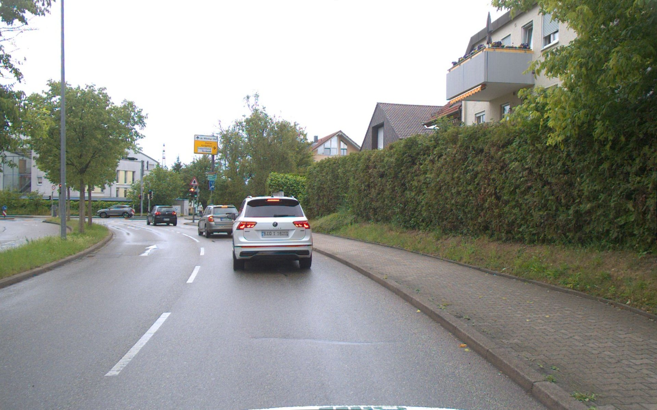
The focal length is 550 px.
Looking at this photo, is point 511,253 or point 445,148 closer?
point 511,253

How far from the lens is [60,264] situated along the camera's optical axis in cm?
1393

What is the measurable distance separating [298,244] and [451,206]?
4557 mm

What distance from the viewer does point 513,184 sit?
11287 millimetres

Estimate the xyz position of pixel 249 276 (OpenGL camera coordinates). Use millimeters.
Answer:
(-1795, -1508, -11708)

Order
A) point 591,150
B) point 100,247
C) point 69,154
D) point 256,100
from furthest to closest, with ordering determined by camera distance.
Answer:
point 256,100 > point 69,154 > point 100,247 > point 591,150

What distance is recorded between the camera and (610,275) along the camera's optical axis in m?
8.14

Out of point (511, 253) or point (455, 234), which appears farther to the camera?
point (455, 234)

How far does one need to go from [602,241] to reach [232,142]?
36.9 m

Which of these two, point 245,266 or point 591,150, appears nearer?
point 591,150

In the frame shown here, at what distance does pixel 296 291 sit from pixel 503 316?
3.91 metres

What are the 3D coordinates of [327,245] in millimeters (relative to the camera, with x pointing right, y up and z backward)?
(-215, -1396, -18270)

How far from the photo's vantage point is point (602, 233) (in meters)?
9.06

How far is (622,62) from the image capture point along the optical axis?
22.1ft

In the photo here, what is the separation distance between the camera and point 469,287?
9073 millimetres

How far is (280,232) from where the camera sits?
39.2ft

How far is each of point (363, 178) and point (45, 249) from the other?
1176 centimetres

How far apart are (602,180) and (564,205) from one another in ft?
3.89

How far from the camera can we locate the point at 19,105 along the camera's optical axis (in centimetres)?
1032

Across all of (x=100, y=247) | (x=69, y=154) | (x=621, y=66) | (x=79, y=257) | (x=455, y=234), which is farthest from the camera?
(x=69, y=154)

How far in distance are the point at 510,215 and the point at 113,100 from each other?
707 inches

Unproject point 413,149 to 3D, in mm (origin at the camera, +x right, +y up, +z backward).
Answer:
(2496, 1552, -17293)

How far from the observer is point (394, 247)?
1696 centimetres
